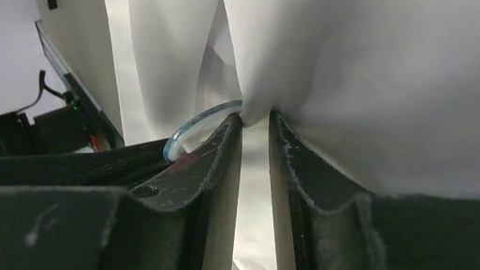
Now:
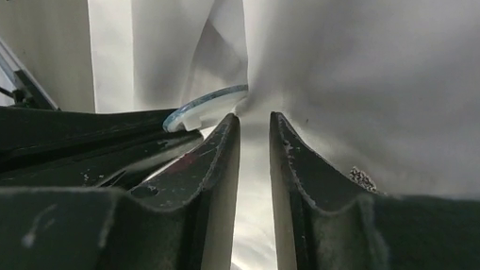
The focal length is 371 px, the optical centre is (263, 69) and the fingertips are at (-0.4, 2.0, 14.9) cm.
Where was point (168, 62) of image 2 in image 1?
[171, 84]
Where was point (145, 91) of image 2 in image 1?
[154, 110]
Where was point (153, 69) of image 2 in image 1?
[158, 90]
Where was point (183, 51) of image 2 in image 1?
[186, 74]
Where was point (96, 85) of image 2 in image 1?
[121, 101]
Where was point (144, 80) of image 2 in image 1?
[152, 101]
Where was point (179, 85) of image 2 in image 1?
[186, 105]
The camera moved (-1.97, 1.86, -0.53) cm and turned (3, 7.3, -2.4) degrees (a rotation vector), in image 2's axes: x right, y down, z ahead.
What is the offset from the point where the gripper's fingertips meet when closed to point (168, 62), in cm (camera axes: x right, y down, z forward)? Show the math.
Same point in image 1: (171, 84)
Lens distortion: small
Corrected for the turn = (171, 84) rotated by (-3, -7.3, 2.4) degrees = (117, 99)
Shift in x = 117 − 168 = -51 px
Pixels from centre = 117 − 263 = -146 px
Depth = (focal length × move right − pixels from centre × move ahead) ÷ shift = (371 × (-1.97) − (-146) × (-0.53)) ÷ (-51) = (-730.87 − 77.38) ÷ (-51) = -808.25 ÷ (-51) = 15.8 cm
Right of the camera = (x − centre x) × depth ÷ focal length = (168 − 263) × 15.8 ÷ 371 = -4.0 cm
Down from the camera = (y − centre y) × depth ÷ focal length = (62 − 69) × 15.8 ÷ 371 = -0.3 cm
From the fingertips = (right, down, depth) − fingertips = (-4.0, -0.3, 15.8) − (-0.4, 2.0, 14.9) = (-3.6, -2.3, 0.9) cm
Between the fingers? no
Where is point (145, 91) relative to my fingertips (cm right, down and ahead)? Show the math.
Same point in image 1: (154, 110)
Lens distortion: small
Corrected for the turn = (154, 110) rotated by (-3, -7.3, 2.4) degrees = (97, 126)
Shift in x = 97 − 145 = -48 px
Pixels from centre = 97 − 263 = -166 px
Depth = (focal length × move right − pixels from centre × move ahead) ÷ shift = (371 × (-1.97) − (-166) × (-0.53)) ÷ (-48) = (-730.87 − 87.98) ÷ (-48) = -818.85 ÷ (-48) = 17.1 cm
Right of the camera = (x − centre x) × depth ÷ focal length = (145 − 263) × 17.1 ÷ 371 = -5.4 cm
Down from the camera = (y − centre y) × depth ÷ focal length = (91 − 69) × 17.1 ÷ 371 = 1.0 cm
From the fingertips = (right, down, depth) − fingertips = (-5.4, 1.0, 17.1) − (-0.4, 2.0, 14.9) = (-5.0, -1.0, 2.2) cm
Between the fingers? no
